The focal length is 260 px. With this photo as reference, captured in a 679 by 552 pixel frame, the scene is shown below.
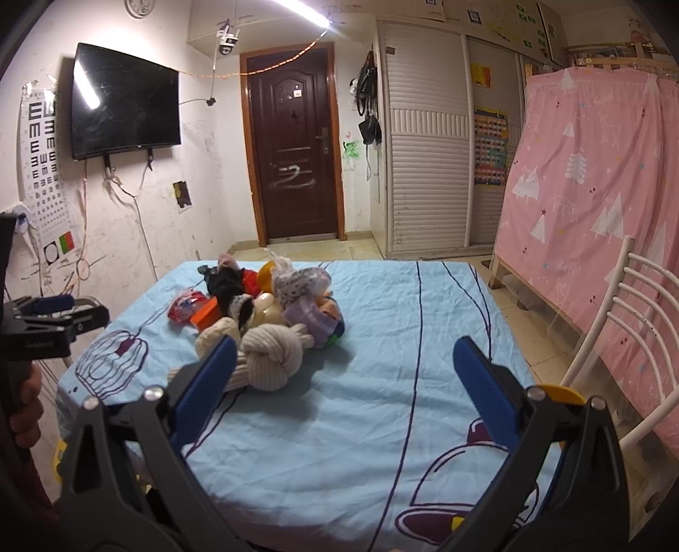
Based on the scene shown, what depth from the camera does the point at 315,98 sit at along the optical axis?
210.8 centimetres

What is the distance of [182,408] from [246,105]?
2663 millimetres

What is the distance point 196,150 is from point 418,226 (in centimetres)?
193.7

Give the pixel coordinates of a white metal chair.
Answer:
(610,316)

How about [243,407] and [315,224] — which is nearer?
[243,407]

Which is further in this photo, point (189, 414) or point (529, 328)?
point (529, 328)

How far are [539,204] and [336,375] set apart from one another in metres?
1.510

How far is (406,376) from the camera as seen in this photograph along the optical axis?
0.749 feet

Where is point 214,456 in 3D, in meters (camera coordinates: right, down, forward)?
(-0.102, 0.149, 0.147)

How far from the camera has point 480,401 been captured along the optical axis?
8.1cm

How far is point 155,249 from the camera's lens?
124.6cm

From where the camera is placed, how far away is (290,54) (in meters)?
1.846

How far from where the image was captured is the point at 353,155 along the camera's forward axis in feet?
7.672

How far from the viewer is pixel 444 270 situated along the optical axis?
408 millimetres

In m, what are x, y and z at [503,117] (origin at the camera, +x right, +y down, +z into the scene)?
(1.394, -1.317, 1.696)

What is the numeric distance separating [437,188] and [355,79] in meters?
1.185

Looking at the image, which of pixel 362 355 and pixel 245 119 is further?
pixel 245 119

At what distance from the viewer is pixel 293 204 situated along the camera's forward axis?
2544 mm
